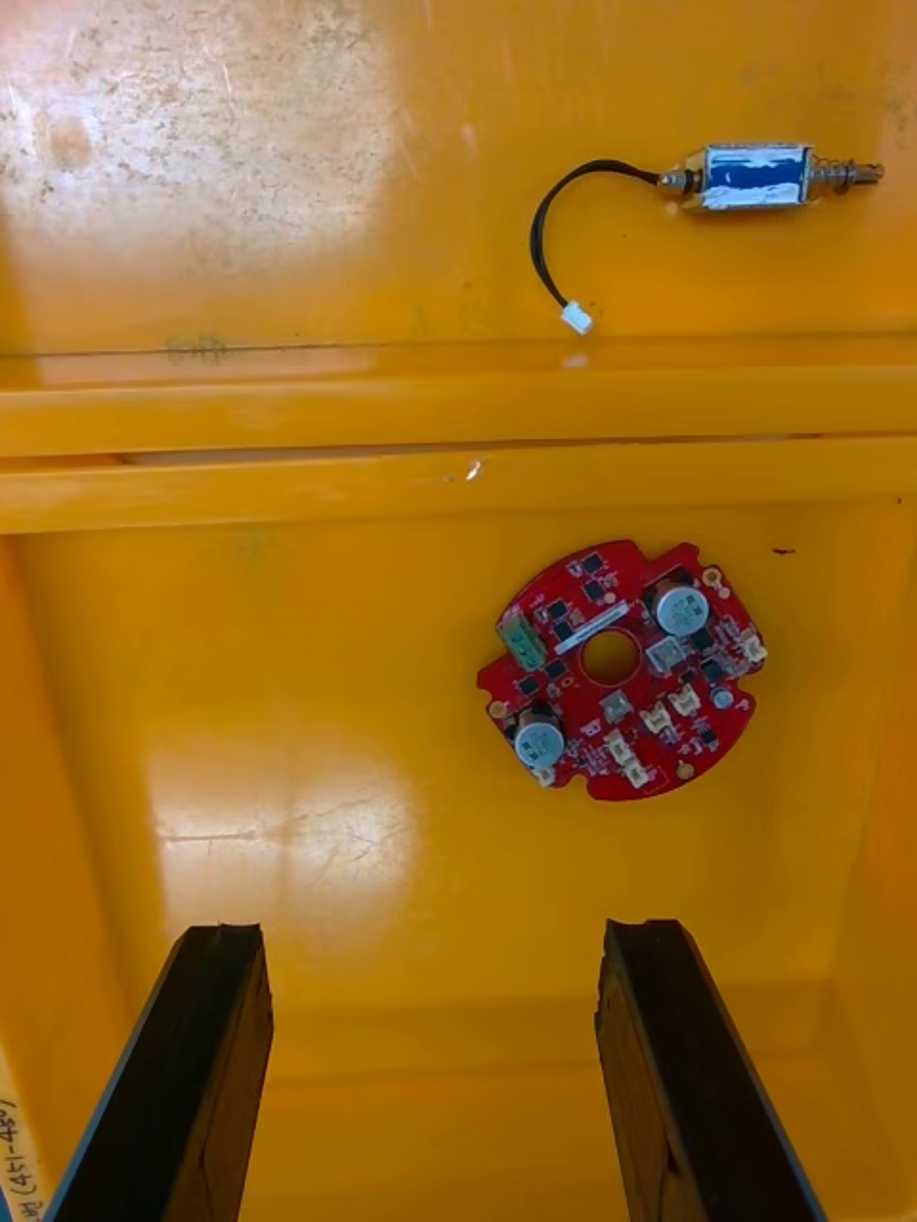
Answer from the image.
Q1. How far away from the viewer does the circuit board at 682,697 sit?
A1. Its depth is about 250 millimeters.

Q2. For a 40 millimeters opening, is the circuit board at 682,697 narrow enough?
A2. no

